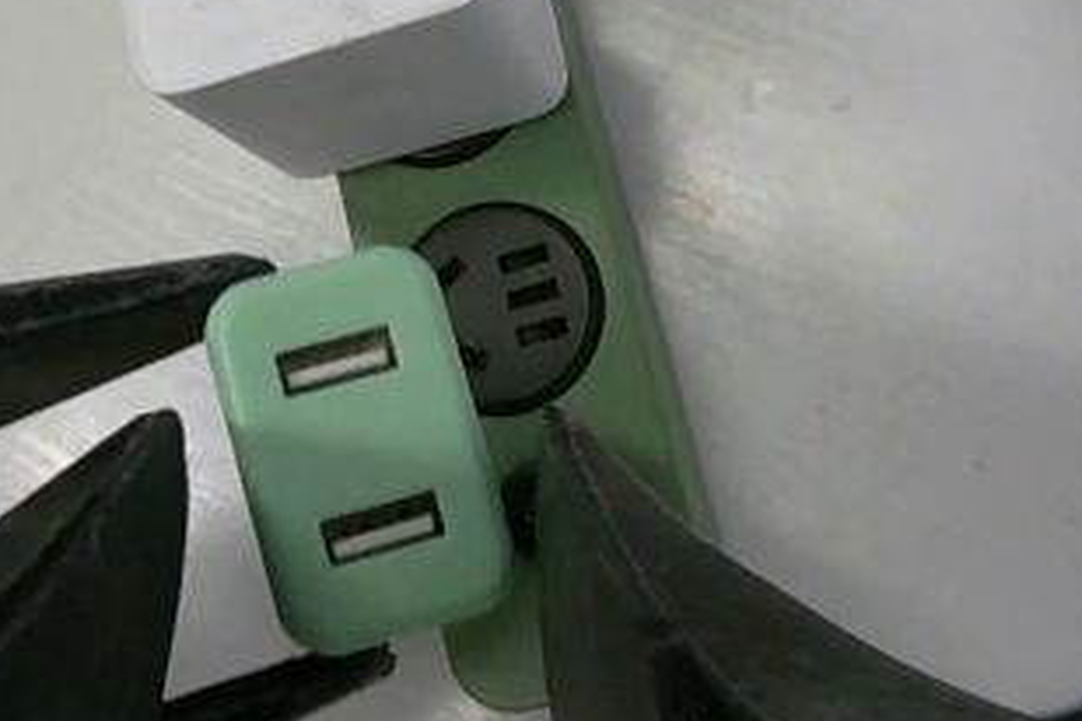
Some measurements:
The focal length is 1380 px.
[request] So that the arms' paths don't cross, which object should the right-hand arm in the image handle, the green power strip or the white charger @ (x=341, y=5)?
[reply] The green power strip
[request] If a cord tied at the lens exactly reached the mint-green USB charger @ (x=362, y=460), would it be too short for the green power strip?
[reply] Yes
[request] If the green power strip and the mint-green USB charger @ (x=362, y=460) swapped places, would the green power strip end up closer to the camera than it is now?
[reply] Yes
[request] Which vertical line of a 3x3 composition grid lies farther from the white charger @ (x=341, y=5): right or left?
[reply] Right
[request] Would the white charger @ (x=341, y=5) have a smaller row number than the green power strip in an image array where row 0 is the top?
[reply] Yes
